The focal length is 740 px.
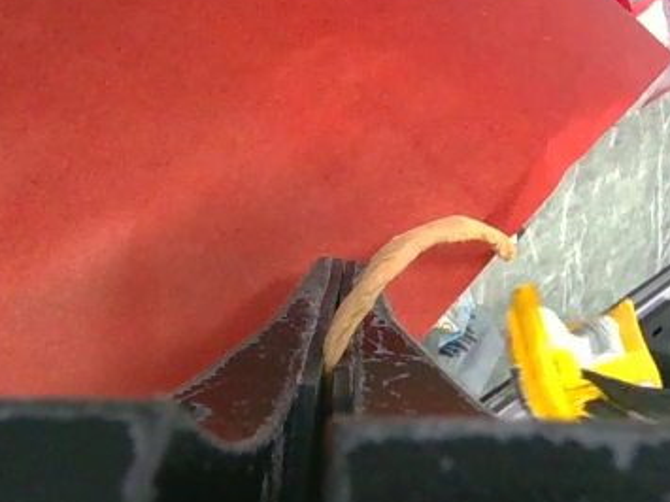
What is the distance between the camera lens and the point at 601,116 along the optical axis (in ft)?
0.720

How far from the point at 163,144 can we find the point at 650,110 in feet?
1.905

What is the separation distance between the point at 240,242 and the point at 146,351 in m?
0.034

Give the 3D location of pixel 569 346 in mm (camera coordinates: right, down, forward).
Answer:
(96, 39, 301)

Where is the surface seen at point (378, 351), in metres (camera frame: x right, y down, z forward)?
(0.006, 0.013, 0.101)

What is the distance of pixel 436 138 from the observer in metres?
0.205

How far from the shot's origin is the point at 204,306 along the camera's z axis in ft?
0.583

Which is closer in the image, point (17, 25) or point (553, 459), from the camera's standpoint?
point (553, 459)

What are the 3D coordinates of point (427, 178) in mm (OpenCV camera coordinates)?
(25, -20, 199)

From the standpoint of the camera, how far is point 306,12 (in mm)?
214

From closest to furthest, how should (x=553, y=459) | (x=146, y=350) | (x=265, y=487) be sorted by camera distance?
1. (x=553, y=459)
2. (x=265, y=487)
3. (x=146, y=350)

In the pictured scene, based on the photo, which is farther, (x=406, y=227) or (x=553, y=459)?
(x=406, y=227)

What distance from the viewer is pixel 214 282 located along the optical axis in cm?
18.0

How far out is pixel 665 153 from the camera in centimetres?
67.5

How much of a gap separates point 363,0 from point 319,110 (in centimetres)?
4.4

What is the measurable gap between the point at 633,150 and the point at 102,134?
56.8 centimetres

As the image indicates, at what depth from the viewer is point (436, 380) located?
0.302 ft

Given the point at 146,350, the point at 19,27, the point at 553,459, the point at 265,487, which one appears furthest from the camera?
the point at 19,27

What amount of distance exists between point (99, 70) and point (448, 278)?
0.105m

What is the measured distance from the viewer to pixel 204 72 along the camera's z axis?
20.0 centimetres

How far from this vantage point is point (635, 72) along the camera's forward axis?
230 mm

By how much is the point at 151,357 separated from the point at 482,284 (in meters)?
0.416

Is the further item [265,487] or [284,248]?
[284,248]
